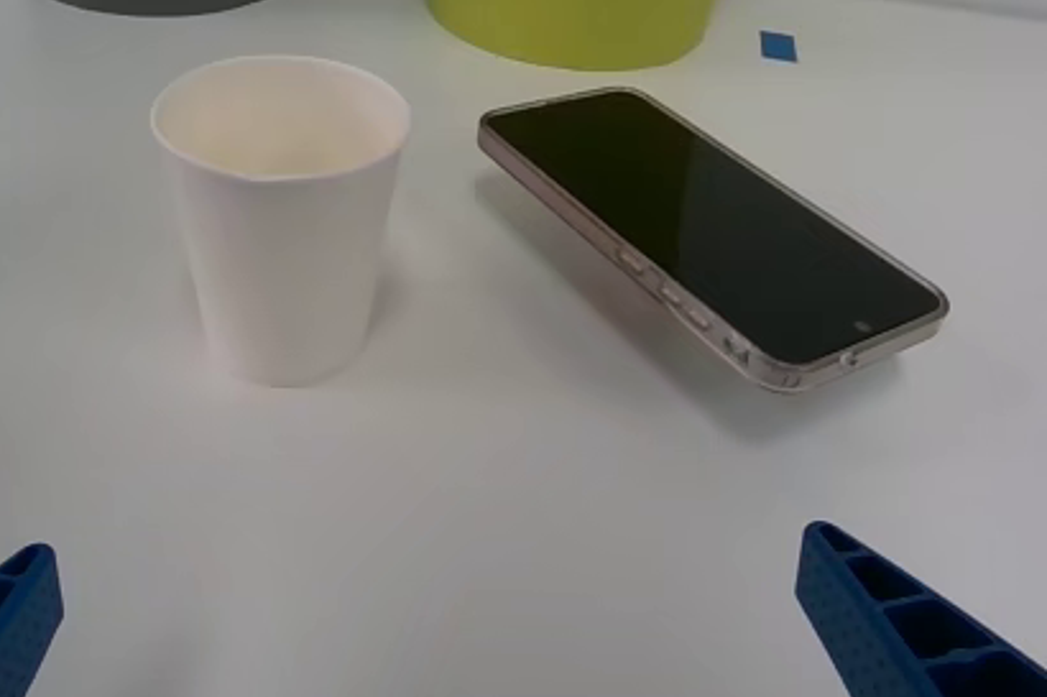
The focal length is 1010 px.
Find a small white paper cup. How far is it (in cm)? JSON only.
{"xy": [287, 213], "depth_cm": 26.0}
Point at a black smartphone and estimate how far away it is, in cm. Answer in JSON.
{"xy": [711, 233], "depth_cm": 33.0}
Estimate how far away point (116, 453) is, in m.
0.283
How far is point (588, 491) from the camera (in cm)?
28.6
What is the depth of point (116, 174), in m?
0.400
